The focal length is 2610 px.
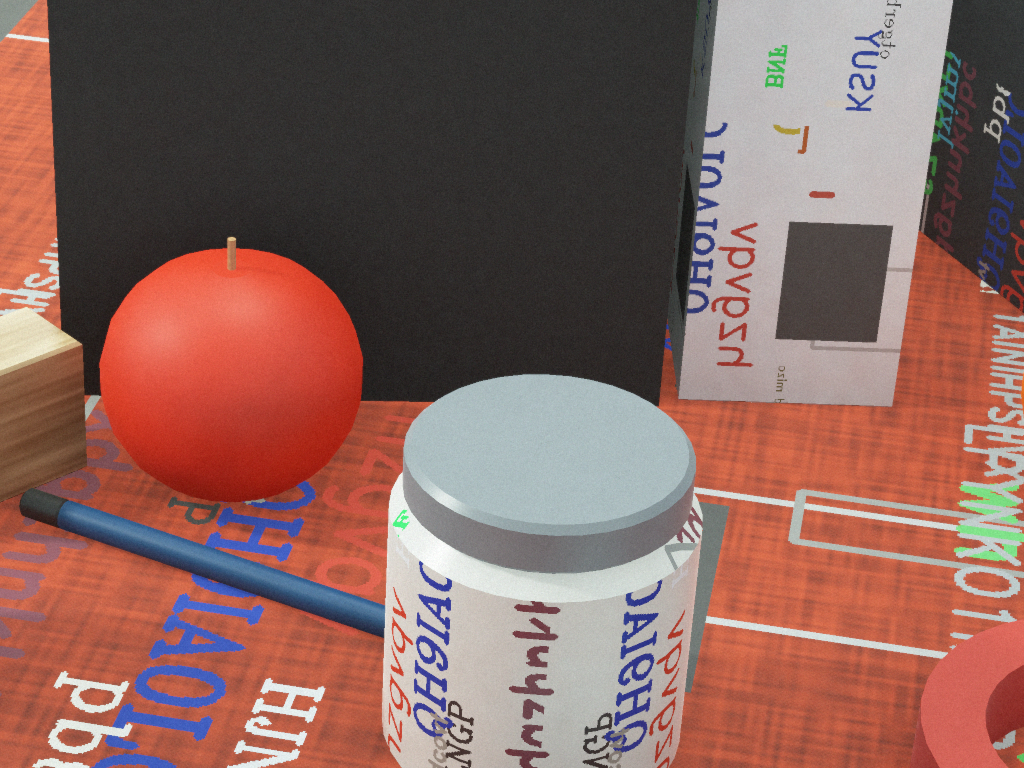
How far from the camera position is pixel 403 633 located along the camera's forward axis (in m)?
0.685

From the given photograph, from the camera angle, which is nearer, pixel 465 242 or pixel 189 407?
pixel 189 407

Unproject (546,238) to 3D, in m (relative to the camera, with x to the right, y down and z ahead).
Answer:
(0.011, -0.047, 0.849)

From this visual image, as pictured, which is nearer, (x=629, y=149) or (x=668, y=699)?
(x=668, y=699)

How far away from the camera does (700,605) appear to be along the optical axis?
31.02 inches

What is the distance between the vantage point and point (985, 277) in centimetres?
97.1

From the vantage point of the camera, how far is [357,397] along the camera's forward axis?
81.0 centimetres

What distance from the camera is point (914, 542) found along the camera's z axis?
823mm

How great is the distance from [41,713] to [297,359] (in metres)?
0.132

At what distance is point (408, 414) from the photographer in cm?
87.2

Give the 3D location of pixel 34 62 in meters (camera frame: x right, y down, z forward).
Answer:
(-0.201, -0.135, 1.096)

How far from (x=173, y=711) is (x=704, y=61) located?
276mm

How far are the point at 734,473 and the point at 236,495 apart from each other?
166 mm

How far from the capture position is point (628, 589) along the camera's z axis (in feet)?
2.163

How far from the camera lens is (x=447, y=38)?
0.811m

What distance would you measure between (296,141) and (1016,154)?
0.274m

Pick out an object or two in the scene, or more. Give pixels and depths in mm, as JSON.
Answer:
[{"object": "pen", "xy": [205, 561], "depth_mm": 781}]

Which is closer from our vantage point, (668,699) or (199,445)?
(668,699)
